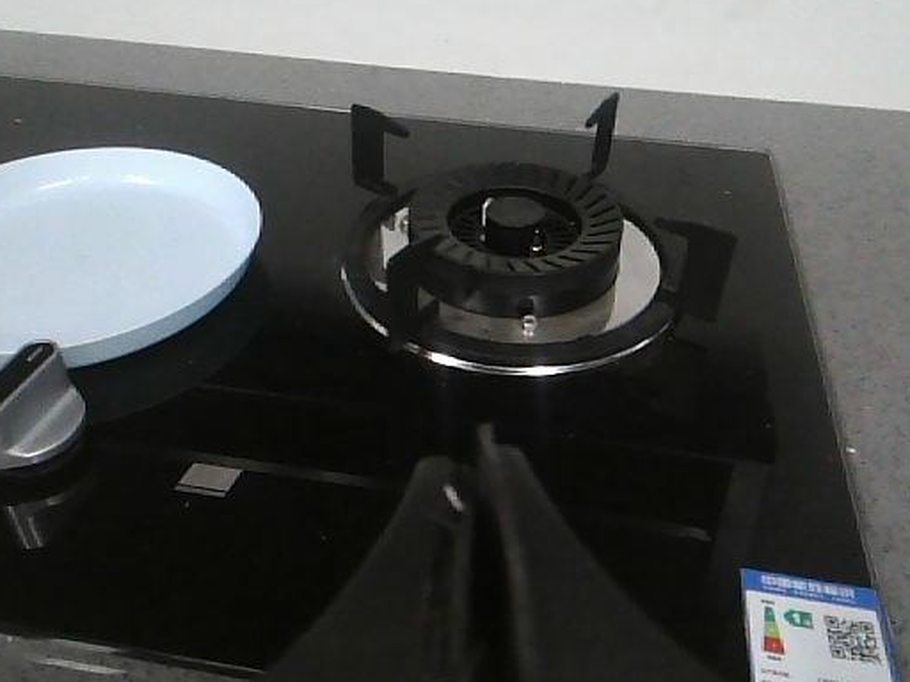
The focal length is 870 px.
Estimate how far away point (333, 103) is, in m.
0.643
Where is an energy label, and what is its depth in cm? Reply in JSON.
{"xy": [816, 642], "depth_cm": 28.9}
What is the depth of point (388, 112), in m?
0.633
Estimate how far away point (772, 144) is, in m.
0.606
